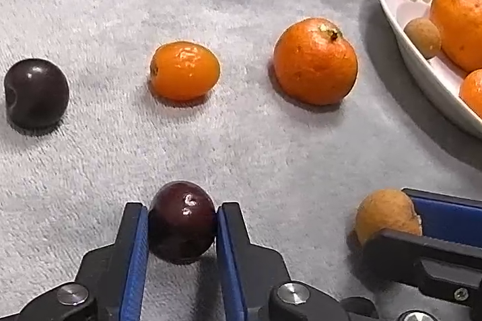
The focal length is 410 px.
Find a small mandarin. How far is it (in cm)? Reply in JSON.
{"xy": [184, 70], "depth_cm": 15.9}
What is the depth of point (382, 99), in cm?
20.8
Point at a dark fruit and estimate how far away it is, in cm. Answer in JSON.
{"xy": [181, 212], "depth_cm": 11.8}
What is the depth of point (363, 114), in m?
0.195
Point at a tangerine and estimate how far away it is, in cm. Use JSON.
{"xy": [316, 64], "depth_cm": 17.2}
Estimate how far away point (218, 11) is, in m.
0.219
